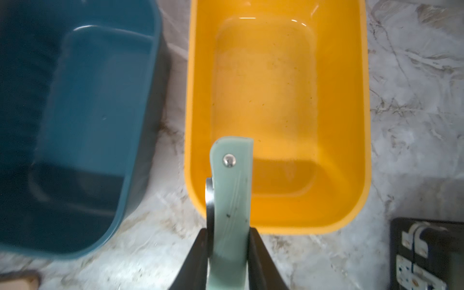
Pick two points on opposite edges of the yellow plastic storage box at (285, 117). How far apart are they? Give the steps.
Physical size ≈ 16.4 cm
Opposite edges: (186, 117), (369, 117)
Size in the image = 369 - 186 = 183 px
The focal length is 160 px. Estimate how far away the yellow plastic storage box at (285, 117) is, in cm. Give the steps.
Depth = focal length · physical size / size in the image = 160 · 16.4 / 183 = 14.3 cm
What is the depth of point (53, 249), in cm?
13.7
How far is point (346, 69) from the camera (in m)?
0.167
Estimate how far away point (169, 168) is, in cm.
20.4
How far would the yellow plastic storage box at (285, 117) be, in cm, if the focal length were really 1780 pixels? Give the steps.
Depth = focal length · physical size / size in the image = 1780 · 16.4 / 183 = 159.5 cm
